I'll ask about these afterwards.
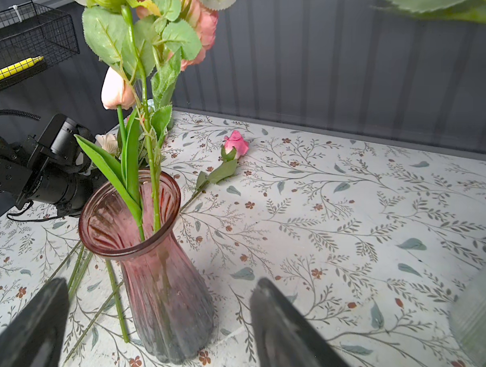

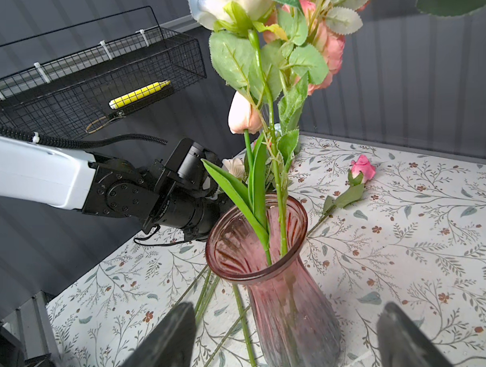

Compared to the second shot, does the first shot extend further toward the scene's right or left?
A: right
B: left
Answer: A
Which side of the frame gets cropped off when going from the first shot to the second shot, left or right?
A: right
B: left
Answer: A
